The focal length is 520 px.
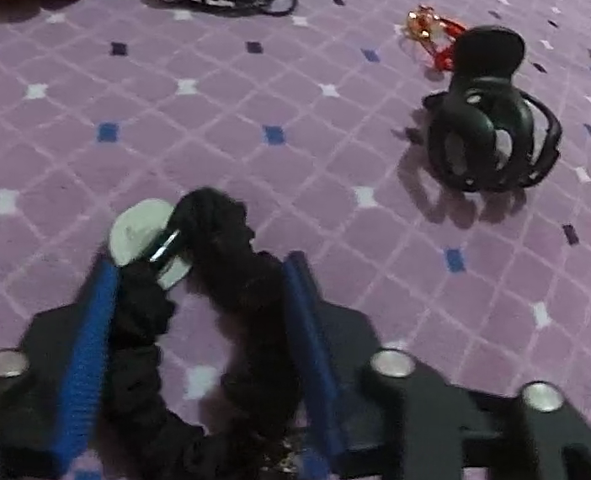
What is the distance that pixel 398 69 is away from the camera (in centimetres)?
21.4

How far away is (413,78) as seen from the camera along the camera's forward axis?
0.21 metres

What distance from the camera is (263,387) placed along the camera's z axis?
110 mm

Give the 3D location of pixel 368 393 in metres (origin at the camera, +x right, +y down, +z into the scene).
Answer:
(0.012, 0.025, 0.080)

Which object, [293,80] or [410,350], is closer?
[410,350]

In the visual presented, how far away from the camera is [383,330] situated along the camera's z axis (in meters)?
0.14

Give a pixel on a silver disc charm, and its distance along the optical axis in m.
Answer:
[142, 240], 0.123 m

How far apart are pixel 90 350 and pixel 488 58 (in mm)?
154

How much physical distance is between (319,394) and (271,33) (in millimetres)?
167

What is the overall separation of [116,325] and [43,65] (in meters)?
0.11

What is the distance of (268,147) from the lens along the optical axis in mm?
164

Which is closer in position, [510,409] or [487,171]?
[510,409]

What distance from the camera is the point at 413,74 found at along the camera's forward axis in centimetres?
21.5

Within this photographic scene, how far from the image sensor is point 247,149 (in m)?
0.16

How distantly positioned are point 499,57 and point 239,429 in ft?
0.47

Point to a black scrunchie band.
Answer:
[195, 386]

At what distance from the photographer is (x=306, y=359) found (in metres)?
0.09

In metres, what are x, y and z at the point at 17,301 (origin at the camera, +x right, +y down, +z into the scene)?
(-0.067, 0.018, 0.115)

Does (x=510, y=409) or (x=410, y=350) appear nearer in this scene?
(x=510, y=409)
